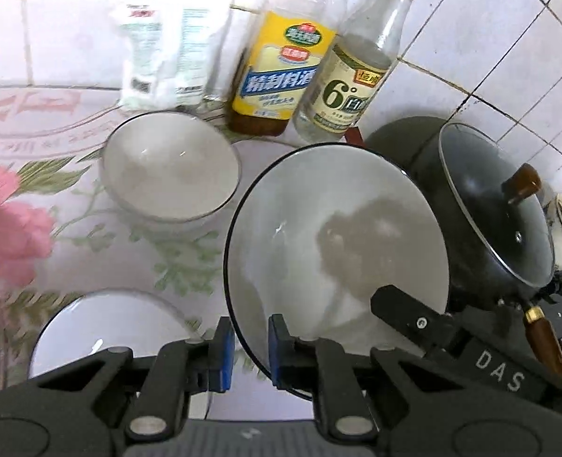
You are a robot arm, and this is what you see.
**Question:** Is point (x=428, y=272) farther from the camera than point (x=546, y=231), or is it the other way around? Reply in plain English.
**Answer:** The more distant is point (x=546, y=231).

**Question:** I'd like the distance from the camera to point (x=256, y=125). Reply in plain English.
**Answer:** The depth is 15.5 in.

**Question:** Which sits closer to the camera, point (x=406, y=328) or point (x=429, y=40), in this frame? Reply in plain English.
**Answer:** That would be point (x=406, y=328).

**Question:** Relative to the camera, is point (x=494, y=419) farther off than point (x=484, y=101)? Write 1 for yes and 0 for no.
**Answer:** 0

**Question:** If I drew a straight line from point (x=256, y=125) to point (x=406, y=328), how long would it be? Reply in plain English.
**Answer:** It comes to 11.8 in.

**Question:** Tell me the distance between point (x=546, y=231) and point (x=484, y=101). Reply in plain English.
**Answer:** That's roughly 8.9 in.

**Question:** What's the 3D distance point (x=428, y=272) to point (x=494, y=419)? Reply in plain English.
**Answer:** My estimate is 4.7 in.

